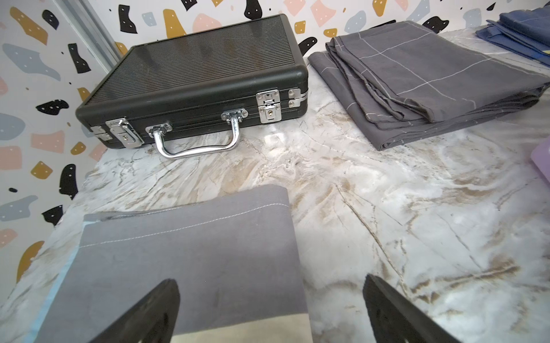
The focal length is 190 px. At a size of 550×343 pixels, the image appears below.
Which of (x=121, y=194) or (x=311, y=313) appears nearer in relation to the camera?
(x=311, y=313)

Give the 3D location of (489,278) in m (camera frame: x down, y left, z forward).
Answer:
(0.069, -0.157, 0.138)

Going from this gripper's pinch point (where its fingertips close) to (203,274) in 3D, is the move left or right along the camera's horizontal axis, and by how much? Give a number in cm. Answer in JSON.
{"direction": "left", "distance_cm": 5.9}

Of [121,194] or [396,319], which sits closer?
[396,319]

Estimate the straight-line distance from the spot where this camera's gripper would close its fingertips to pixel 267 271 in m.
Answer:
0.064

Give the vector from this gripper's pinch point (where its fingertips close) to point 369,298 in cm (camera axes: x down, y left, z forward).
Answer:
(0.3, -4.5, -0.6)

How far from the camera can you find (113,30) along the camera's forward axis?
0.358 m

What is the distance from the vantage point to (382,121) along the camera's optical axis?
224mm

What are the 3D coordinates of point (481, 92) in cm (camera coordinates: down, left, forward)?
(-9.0, -23.9, 21.9)

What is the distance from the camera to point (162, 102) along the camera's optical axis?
0.763 ft

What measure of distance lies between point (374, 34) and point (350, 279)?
0.391 m

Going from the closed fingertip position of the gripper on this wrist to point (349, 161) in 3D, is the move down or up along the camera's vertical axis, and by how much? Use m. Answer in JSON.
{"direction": "up", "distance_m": 0.065}

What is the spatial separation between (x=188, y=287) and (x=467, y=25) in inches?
24.25

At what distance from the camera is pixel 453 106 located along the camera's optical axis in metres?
0.211

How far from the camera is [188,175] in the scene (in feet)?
0.782

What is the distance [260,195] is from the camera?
8.02 inches

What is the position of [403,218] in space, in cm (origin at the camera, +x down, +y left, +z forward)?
(3.6, -11.7, 17.2)

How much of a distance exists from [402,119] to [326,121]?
0.086 meters

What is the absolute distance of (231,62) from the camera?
0.842ft

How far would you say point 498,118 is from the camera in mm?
219

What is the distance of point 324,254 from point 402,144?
15.1 centimetres

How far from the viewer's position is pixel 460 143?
209 mm

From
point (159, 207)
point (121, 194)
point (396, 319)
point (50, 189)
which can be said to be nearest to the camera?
point (396, 319)

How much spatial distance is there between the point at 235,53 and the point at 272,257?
0.255m

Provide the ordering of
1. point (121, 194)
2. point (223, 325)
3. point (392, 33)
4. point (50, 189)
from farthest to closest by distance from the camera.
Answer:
point (392, 33) > point (50, 189) > point (121, 194) > point (223, 325)

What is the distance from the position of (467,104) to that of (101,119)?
42.9cm
